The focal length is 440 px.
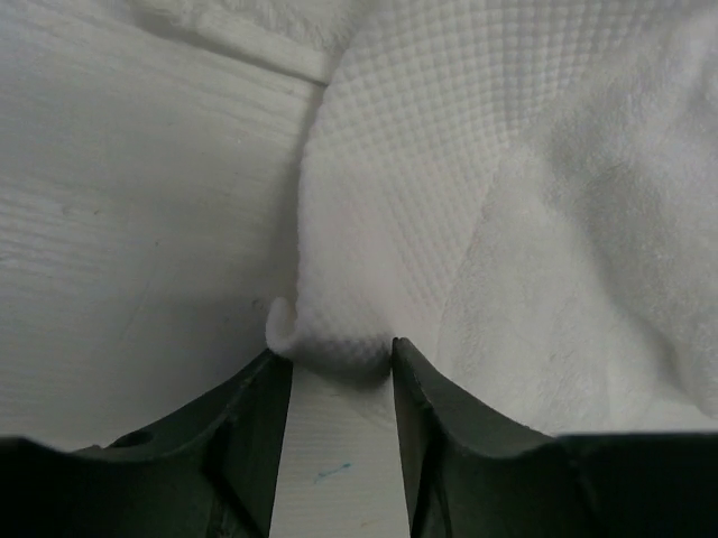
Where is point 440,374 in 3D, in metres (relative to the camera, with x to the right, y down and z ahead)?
(0.018, 0.025, 0.108)

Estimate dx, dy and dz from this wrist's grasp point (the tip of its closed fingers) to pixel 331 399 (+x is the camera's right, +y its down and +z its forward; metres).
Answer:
(-0.005, 0.022, 0.013)

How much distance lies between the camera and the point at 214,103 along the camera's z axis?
11.9 centimetres

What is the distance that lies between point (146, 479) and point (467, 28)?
13.5 cm

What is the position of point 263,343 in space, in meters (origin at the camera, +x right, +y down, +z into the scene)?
(-0.034, 0.023, 0.144)

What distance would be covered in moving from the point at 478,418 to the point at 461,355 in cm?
10.0

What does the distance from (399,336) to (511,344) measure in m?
0.063

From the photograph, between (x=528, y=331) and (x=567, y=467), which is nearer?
(x=567, y=467)

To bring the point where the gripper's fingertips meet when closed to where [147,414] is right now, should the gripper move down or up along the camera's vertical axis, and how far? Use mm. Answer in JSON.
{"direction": "down", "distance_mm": 20}

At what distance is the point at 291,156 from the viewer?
131 mm

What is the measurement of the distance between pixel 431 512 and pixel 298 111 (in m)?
0.108

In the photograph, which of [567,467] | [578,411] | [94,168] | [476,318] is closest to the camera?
[567,467]

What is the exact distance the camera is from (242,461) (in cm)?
8.2

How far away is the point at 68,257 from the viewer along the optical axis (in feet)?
0.381

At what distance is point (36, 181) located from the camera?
0.109 meters

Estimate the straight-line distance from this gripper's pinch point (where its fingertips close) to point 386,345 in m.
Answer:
0.015

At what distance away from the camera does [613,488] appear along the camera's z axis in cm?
3.2

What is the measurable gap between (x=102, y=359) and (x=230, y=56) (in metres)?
0.093

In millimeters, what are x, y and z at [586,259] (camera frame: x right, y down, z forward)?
(95, -6, 188)

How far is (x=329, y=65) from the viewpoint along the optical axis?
127 mm

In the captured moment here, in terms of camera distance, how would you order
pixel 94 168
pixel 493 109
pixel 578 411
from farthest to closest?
pixel 578 411, pixel 493 109, pixel 94 168

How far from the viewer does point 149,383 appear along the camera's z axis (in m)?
0.134

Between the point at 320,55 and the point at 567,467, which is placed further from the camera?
the point at 320,55

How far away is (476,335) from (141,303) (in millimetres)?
123

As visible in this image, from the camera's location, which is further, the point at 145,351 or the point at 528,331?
the point at 528,331

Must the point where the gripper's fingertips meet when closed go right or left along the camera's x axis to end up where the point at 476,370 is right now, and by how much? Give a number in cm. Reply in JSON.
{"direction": "right", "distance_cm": 5.5}

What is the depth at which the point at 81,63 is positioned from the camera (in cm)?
10.5
